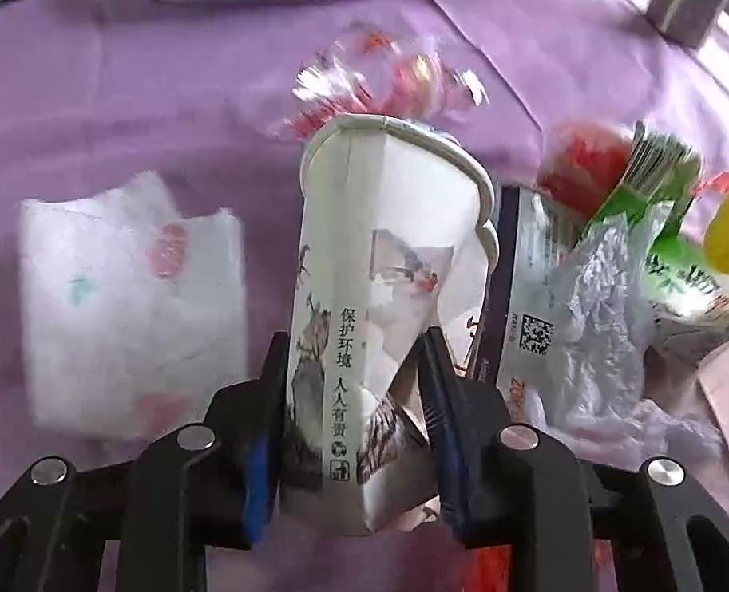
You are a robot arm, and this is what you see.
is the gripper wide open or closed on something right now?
closed on something
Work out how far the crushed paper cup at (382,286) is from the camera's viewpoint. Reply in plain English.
Estimated at 96 millimetres.
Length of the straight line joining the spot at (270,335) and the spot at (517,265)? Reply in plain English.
About 90 millimetres.
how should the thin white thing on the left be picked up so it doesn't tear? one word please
gently
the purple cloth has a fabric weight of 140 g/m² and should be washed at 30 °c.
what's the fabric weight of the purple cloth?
140 g/m²
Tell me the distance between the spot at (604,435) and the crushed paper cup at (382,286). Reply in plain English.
My estimate is 73 millimetres.
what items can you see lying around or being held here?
there's a crumpled paper cup, a folded white tissue with coloured spots, crinkly clear plastic, a card with a qr code and some green and red packaging.
